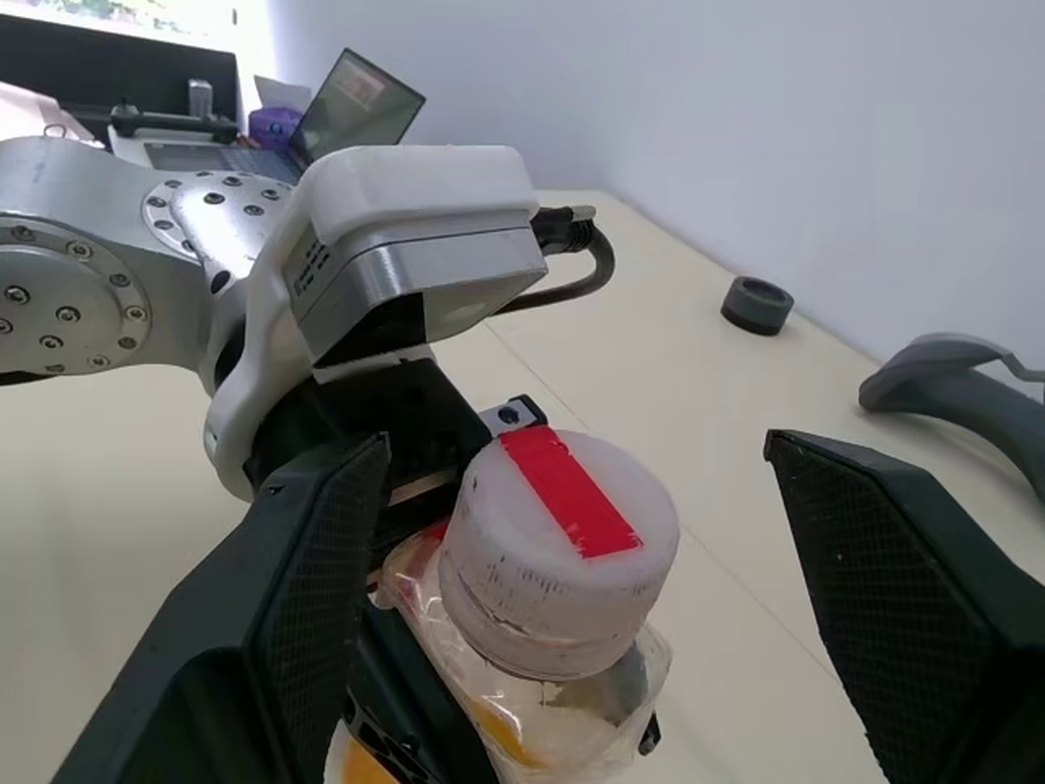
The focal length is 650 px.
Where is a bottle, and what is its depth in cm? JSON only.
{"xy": [528, 596], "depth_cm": 9.8}
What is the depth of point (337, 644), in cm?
7.8
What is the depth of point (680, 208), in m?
0.77
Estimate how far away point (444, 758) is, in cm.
11.2
